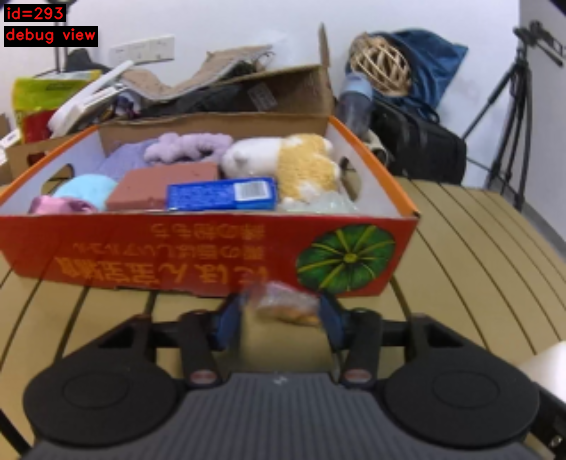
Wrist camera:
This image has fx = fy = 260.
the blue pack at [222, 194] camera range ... 17.1 cm
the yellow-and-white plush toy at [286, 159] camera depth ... 25.0 cm
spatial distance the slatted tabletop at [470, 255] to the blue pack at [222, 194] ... 24.7 cm
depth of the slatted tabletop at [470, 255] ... 22.5 cm
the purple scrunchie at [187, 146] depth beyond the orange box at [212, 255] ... 12.1 cm
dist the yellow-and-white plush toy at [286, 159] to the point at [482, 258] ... 23.3 cm
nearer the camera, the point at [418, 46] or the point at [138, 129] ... The point at [138, 129]
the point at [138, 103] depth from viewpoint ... 39.0 cm
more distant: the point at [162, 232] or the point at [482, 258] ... The point at [482, 258]
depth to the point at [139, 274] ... 15.0 cm
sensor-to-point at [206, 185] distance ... 17.2 cm
